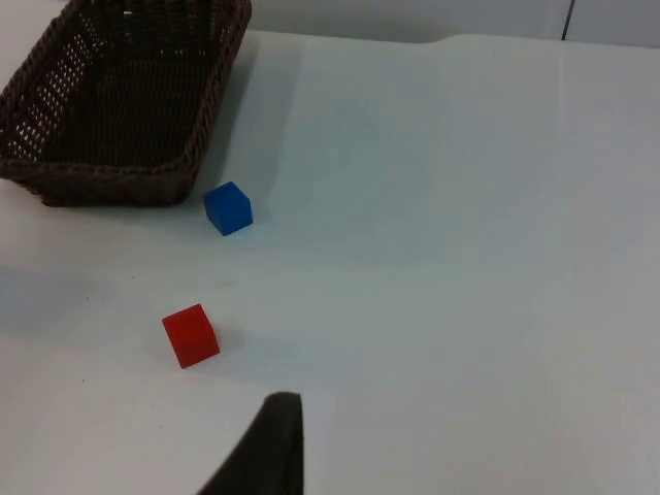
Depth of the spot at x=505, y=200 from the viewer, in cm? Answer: Approx. 55.2 centimeters.
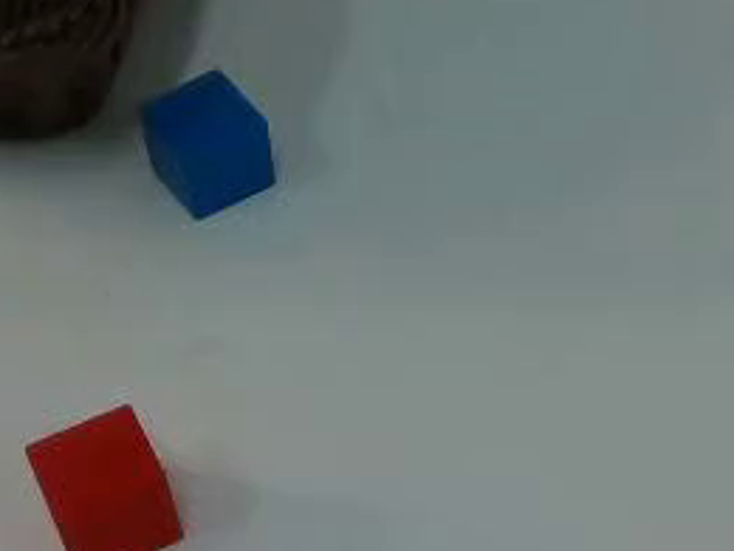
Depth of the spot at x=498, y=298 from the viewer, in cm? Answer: Approx. 50.9 centimeters.
